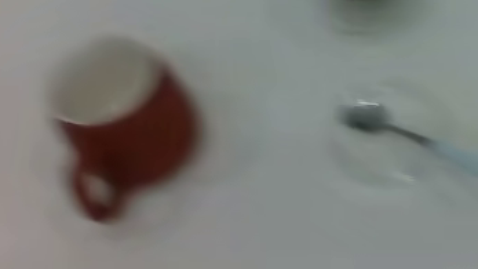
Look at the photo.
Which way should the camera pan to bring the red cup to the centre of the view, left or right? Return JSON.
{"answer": "left"}
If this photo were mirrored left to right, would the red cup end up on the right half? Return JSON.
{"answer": "yes"}
